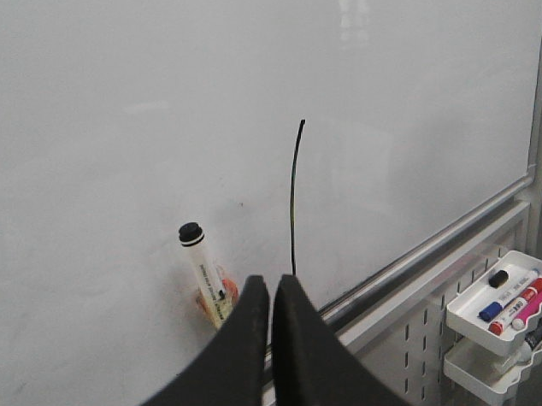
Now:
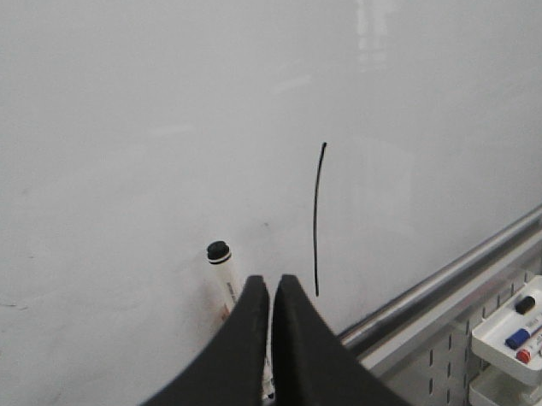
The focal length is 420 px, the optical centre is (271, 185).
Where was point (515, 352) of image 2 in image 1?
[487, 324]
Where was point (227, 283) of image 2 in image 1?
[200, 265]
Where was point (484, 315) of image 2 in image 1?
[459, 290]
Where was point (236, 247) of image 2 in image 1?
[210, 228]
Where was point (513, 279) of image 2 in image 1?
[487, 255]
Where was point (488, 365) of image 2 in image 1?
[462, 337]
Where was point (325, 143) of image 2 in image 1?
[303, 120]
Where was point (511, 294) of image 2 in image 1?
[485, 269]
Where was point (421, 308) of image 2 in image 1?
[397, 285]
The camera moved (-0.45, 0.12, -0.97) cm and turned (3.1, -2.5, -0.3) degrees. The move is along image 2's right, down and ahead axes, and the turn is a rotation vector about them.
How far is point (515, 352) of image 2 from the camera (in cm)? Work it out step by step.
In image 1: (487, 324)
Lens distortion: small
Corrected for the turn = (487, 324) rotated by (-3.1, 2.5, 0.3) degrees = (515, 355)
Disparity in y = 355 - 352 = 3 px, too small to triangulate
Estimated depth ≈ 54.0 cm
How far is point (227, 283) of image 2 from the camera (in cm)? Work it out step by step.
In image 1: (200, 265)
Lens distortion: small
Corrected for the turn = (200, 265) rotated by (-3.1, 2.5, 0.3) degrees = (218, 288)
Disparity in x = 218 - 227 = -9 px, too small to triangulate
Estimated depth ≈ 27.2 cm
